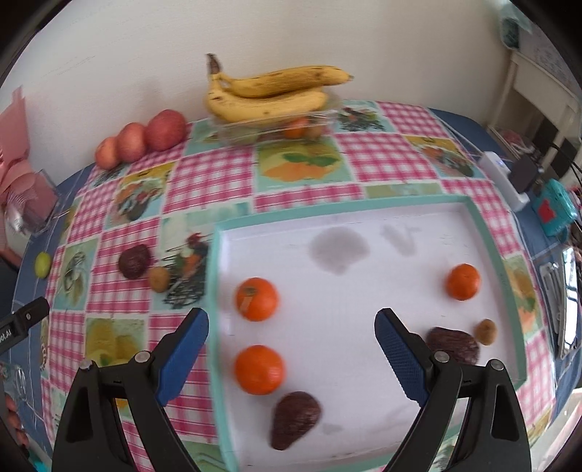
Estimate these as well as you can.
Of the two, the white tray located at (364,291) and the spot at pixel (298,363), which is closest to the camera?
The spot at pixel (298,363)
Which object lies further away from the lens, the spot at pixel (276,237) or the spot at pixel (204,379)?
The spot at pixel (276,237)
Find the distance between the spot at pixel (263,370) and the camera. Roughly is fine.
136 mm
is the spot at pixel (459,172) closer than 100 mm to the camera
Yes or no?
No
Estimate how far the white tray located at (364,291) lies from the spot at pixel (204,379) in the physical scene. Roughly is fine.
163 mm
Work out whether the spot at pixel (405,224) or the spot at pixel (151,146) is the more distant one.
The spot at pixel (151,146)
